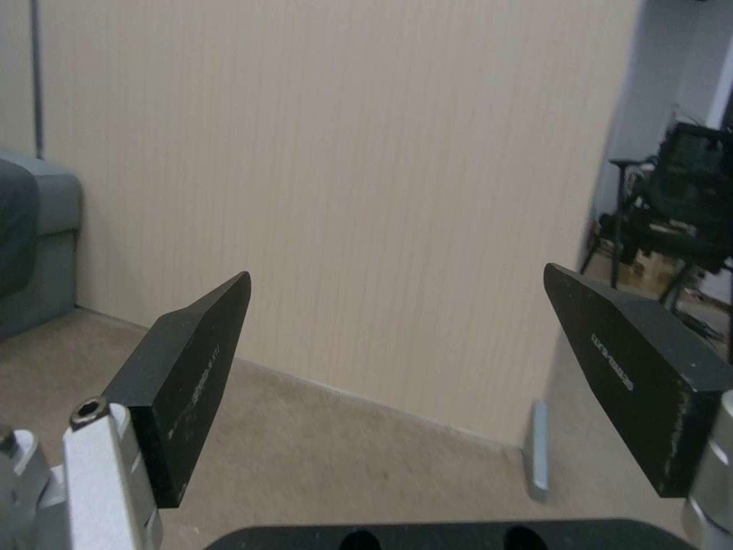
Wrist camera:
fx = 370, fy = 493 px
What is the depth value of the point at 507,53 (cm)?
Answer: Estimated at 59.9 centimeters.
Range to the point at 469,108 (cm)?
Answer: It's about 63.7 centimeters away.
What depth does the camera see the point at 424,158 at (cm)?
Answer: 67.9 centimeters or so.
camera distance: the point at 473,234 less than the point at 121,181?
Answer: Yes
